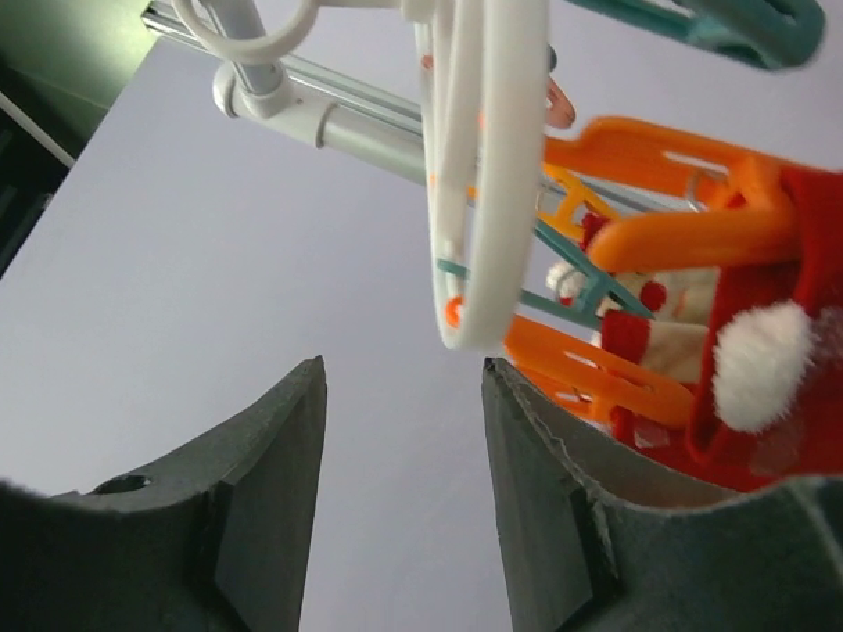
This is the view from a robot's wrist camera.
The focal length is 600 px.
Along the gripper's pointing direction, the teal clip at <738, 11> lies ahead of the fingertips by forty-two millimetres.
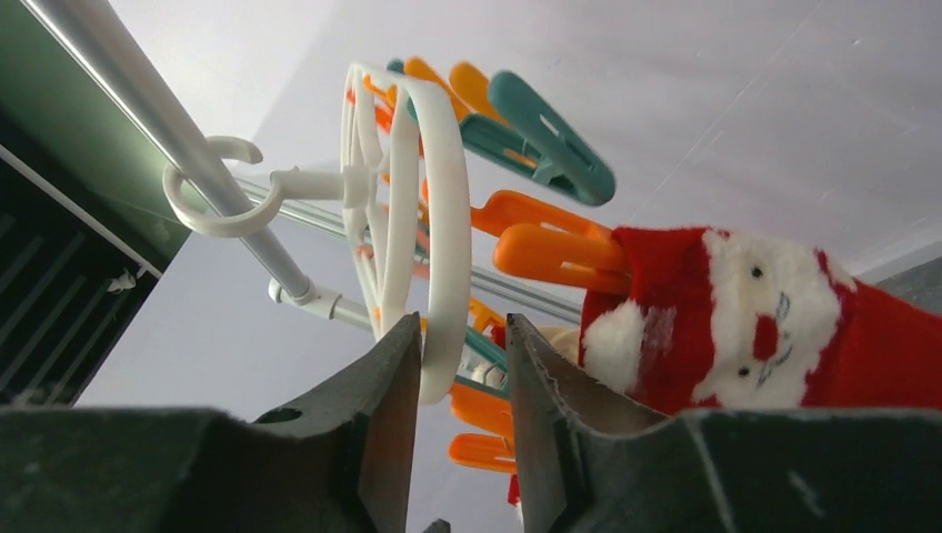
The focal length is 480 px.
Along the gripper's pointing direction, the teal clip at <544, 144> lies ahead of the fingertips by forty-eight millimetres.
